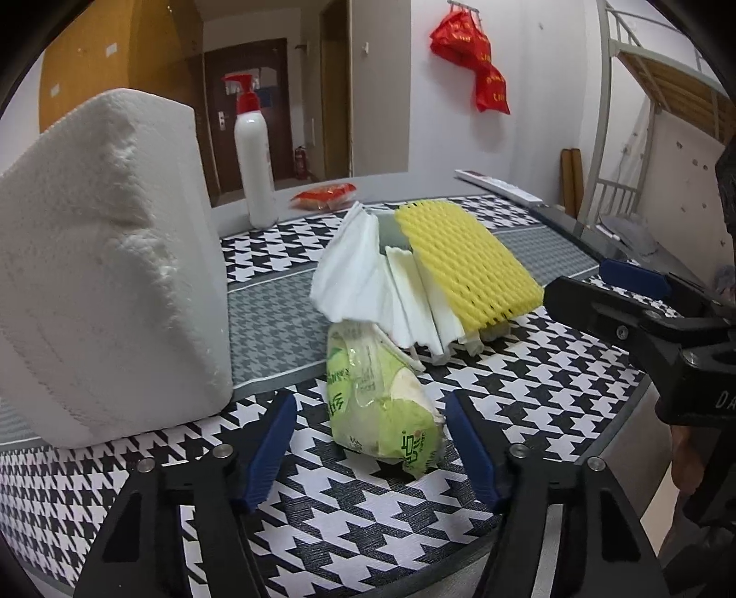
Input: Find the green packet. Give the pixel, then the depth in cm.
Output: x=382, y=405, 10.6 centimetres
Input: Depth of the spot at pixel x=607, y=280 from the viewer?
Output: 14.7 centimetres.
